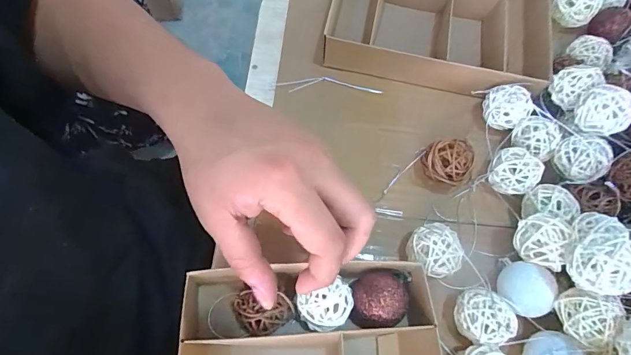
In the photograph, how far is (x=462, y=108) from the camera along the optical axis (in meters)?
0.370

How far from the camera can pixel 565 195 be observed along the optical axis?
29.9 cm

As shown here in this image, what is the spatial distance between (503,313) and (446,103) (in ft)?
0.646

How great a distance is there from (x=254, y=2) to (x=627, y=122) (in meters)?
1.470

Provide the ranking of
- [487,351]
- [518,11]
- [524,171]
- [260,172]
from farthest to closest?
1. [518,11]
2. [524,171]
3. [487,351]
4. [260,172]

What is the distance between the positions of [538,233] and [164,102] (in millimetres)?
267

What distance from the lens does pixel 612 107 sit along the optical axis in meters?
0.291

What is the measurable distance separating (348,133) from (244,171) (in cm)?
17.1

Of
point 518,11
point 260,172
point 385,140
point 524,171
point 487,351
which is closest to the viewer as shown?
point 260,172

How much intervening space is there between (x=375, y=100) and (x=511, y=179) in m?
0.141

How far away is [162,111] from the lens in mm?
242

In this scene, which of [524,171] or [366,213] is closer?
[366,213]

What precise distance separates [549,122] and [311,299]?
246mm

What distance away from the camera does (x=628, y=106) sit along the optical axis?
0.291 metres

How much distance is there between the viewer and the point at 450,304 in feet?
0.967

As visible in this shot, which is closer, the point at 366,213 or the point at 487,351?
the point at 366,213

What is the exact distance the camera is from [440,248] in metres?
0.279

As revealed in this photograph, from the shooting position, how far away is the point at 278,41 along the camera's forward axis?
0.407 meters

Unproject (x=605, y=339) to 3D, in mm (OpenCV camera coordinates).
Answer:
(179, 100, 241)

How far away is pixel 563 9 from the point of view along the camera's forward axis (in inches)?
15.65

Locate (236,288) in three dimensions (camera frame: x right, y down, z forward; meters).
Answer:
(-0.060, 0.085, 0.297)

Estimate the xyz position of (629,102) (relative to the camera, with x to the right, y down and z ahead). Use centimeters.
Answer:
(23.4, -5.6, 29.0)

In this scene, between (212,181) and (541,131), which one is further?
(541,131)
